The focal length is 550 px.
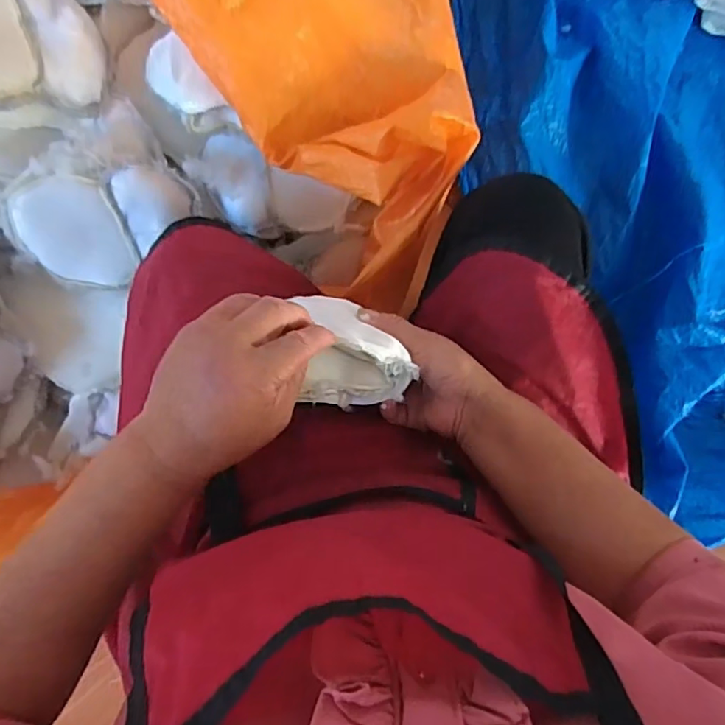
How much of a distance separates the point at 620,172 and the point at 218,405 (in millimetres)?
731

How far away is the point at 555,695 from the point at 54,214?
2.039 ft

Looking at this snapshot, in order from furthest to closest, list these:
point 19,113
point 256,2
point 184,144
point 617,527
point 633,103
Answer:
point 633,103 → point 184,144 → point 19,113 → point 256,2 → point 617,527

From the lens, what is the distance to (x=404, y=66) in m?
0.62

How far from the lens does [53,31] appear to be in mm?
580

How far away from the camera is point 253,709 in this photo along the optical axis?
196 millimetres

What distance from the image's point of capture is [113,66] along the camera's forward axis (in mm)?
641

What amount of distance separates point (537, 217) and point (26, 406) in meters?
0.62

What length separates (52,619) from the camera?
310 millimetres

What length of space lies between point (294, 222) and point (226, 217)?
0.08 metres

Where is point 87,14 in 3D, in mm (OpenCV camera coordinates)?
(-263, -333, 608)

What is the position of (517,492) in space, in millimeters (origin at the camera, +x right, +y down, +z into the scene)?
(121, 102, 403)

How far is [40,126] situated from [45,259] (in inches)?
5.09

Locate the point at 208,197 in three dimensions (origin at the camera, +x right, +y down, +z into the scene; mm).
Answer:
(-165, -177, 659)

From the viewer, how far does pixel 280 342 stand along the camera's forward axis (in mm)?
338

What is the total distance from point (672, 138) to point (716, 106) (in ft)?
0.59

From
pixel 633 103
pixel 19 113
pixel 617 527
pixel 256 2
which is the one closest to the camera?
pixel 617 527

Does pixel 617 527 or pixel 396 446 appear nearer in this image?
pixel 617 527

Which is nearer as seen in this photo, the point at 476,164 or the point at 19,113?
the point at 19,113

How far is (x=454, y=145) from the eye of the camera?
0.57m

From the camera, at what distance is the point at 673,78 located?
2.835 feet

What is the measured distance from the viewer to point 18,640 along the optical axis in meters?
0.30

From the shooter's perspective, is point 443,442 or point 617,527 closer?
point 617,527
